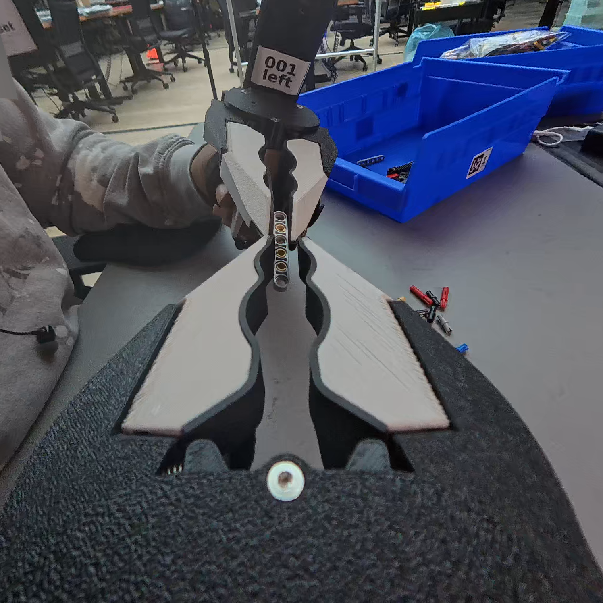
Taking 10 centimeters as the threshold, is the spot at pixel (245, 446) beyond it from the camera?
A: Yes
B: No
A
Estimate how far the spot at pixel (7, 562) lies from the spot at pixel (12, 237) in the physical scene.
A: 29 centimeters
B: 20 centimeters
A
Could you work out the distance between the spot at pixel (505, 283) and the spot at pixel (87, 463)?
A: 126 centimeters
B: 32 centimeters
C: 16 centimeters
D: 64 centimeters
B
farther from camera: the spot at pixel (12, 237) than the spot at pixel (7, 562)?
A: Yes
B: No
A
The spot at pixel (298, 198) and the spot at pixel (505, 283): which one is nearer to the camera?
A: the spot at pixel (298, 198)
B: the spot at pixel (505, 283)
A
Estimate the camera's range to the spot at pixel (419, 317).
A: 3 centimeters
B: 9 centimeters
C: 6 centimeters
B
What is the Euclidean distance between the spot at pixel (298, 198) and the spot at pixel (245, 446)?
A: 16 centimeters
B: 32 centimeters
A
Checking: how far is the spot at pixel (87, 463) from my camera right now?
A: 9 centimeters
B: 6 centimeters
C: 15 centimeters
B
